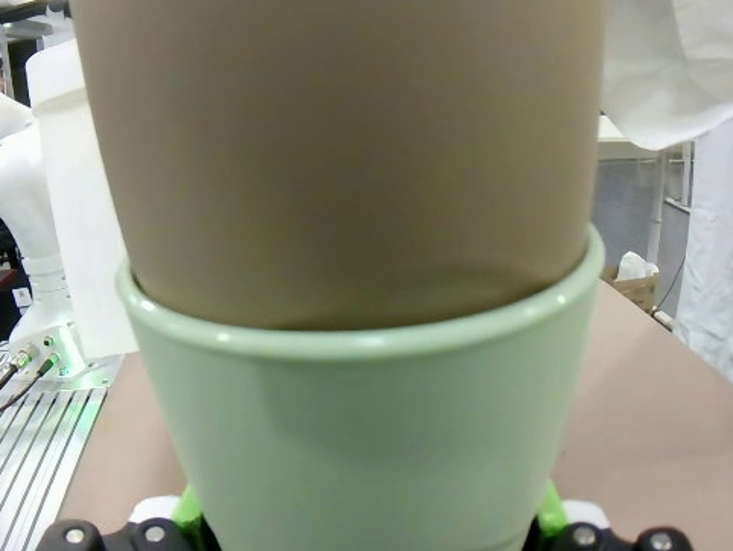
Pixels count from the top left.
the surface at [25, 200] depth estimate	26 in
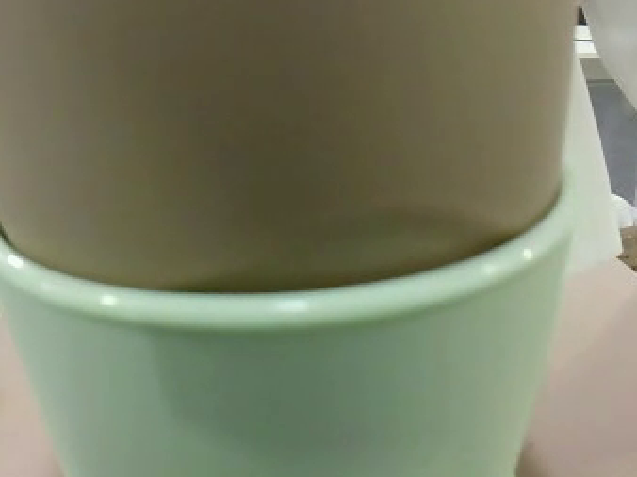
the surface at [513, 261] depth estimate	3 in
